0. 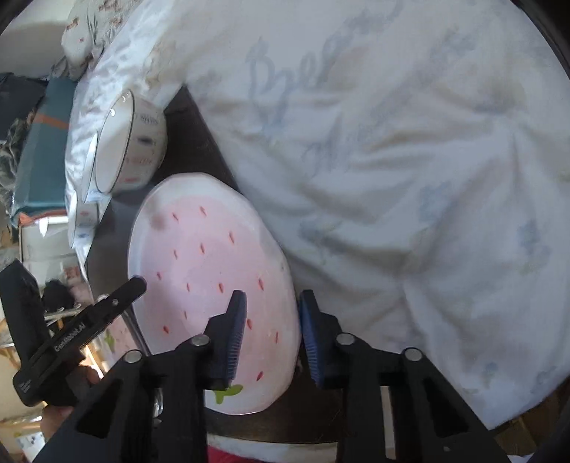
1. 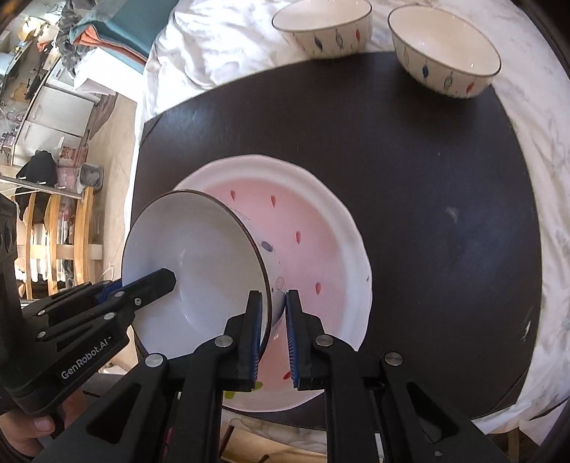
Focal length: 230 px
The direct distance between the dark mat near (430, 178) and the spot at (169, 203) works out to 19.6 cm.
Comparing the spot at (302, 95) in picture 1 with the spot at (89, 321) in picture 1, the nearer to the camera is the spot at (89, 321) in picture 1.
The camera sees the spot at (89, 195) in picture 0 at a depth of 22.7 cm.
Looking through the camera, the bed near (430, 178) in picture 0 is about 9.2 cm away.
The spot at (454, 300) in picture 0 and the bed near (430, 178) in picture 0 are 6.5 cm apart.
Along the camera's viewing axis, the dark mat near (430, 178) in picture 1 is 15.7 cm out.
